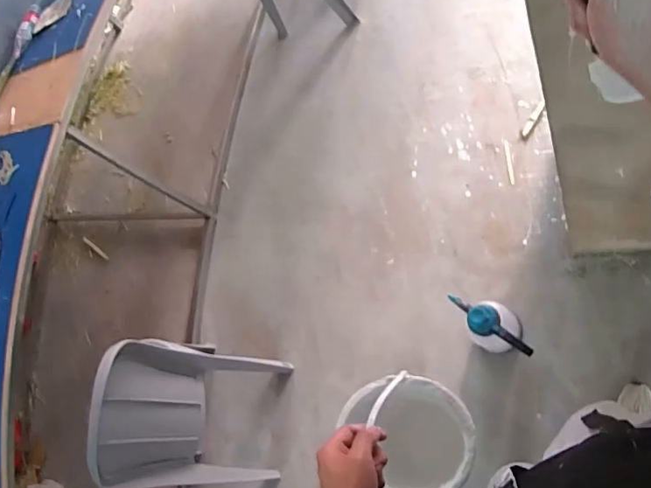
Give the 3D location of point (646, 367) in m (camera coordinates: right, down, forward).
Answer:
(0.881, 0.386, 1.311)

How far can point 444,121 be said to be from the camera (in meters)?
1.802

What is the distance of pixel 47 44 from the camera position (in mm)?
1628

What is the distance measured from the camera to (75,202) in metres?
2.591

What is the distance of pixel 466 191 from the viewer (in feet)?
5.561

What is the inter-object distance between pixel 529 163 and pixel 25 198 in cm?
163.6

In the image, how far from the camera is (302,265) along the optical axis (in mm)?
1889

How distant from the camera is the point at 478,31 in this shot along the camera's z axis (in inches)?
74.64

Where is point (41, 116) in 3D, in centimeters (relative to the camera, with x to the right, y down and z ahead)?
(-92.6, -35.2, 150.5)

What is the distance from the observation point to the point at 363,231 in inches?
72.99

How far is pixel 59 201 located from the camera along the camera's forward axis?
8.716 feet

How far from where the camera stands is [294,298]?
187.2 centimetres

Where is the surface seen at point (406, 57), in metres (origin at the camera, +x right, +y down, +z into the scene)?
(0.296, -0.709, 1.947)
